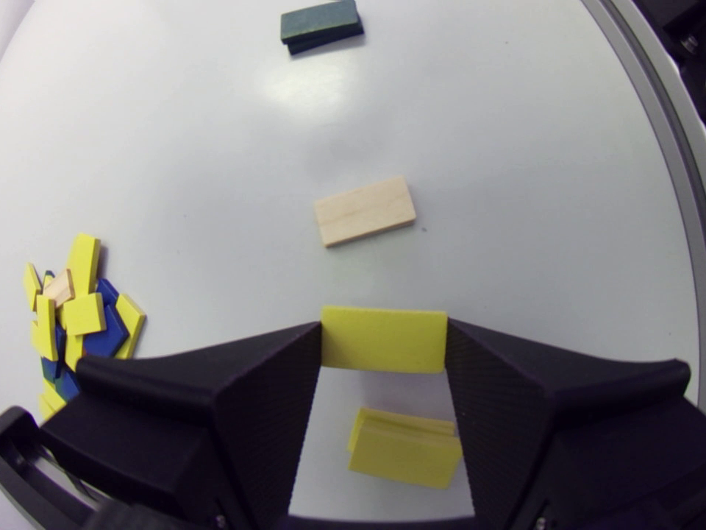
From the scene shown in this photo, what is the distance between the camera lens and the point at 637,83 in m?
0.119

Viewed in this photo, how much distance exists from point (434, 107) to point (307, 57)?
74 millimetres

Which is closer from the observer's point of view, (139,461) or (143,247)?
(139,461)

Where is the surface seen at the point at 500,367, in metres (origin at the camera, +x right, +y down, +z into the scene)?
(0.036, 0.026, 0.075)

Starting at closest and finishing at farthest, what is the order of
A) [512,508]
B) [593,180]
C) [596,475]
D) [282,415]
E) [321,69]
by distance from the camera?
[596,475] < [512,508] < [282,415] < [593,180] < [321,69]

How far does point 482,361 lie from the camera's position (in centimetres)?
8.9

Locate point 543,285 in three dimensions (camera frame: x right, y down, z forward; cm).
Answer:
(8.3, 1.0, 13.0)

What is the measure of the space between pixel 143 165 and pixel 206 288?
0.285 ft

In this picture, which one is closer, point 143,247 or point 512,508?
point 512,508

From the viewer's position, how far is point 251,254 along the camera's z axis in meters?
0.150

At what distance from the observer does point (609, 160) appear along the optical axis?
12.6 centimetres

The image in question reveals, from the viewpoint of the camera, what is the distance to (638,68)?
113mm

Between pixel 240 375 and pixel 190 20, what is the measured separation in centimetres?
23.8

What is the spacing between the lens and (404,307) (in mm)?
139

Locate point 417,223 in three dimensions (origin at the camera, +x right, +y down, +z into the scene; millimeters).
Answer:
(27, -18, 140)

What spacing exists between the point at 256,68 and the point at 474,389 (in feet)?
0.600

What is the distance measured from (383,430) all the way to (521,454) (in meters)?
0.069

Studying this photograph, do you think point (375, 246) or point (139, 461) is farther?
point (375, 246)

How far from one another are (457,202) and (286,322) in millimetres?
91

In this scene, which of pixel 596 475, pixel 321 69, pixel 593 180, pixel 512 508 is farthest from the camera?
pixel 321 69

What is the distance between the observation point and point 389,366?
0.140 meters

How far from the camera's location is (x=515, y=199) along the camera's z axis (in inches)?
5.25

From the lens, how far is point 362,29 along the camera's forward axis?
0.469 ft
